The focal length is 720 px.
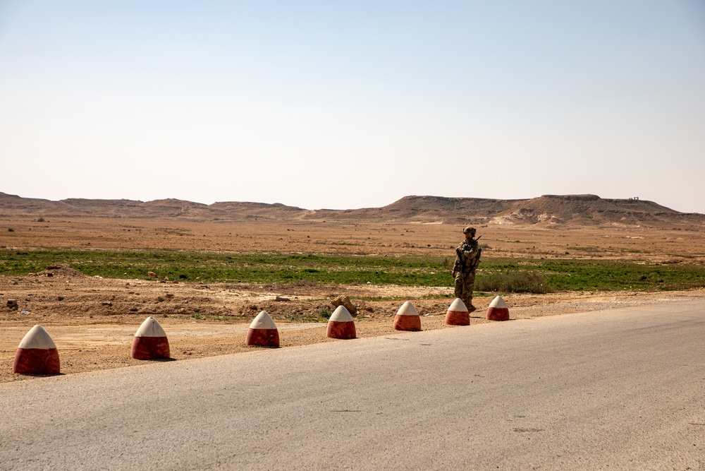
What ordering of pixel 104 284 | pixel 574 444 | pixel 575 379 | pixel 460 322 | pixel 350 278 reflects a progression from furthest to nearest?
pixel 350 278, pixel 104 284, pixel 460 322, pixel 575 379, pixel 574 444

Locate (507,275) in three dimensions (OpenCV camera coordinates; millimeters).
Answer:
(6181, 1577, 28828)

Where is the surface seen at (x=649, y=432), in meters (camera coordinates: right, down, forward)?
(2.67, 1.77, 6.49)

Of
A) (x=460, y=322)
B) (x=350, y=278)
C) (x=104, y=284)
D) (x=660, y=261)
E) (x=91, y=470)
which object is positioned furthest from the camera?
(x=660, y=261)

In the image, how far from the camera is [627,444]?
20.0 feet

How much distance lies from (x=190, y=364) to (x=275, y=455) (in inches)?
164

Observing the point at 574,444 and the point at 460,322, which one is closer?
the point at 574,444

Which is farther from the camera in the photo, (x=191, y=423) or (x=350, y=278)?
(x=350, y=278)

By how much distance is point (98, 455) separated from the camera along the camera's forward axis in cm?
537

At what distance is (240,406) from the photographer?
701cm

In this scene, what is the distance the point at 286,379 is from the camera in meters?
8.38

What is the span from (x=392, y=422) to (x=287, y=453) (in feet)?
4.33

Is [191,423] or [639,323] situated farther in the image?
[639,323]

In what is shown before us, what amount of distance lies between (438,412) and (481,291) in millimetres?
21283

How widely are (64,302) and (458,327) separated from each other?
35.5 feet

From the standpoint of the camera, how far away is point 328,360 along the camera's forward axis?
9.81 m

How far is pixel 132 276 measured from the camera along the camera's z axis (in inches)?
1157

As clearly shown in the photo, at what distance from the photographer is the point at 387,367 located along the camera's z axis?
9406 mm

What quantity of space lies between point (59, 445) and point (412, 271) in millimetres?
32605

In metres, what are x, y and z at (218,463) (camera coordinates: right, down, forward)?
(-0.97, 1.66, 5.25)

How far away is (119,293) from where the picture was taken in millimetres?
21922

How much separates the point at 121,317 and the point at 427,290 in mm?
13008

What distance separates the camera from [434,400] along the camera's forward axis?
745 cm
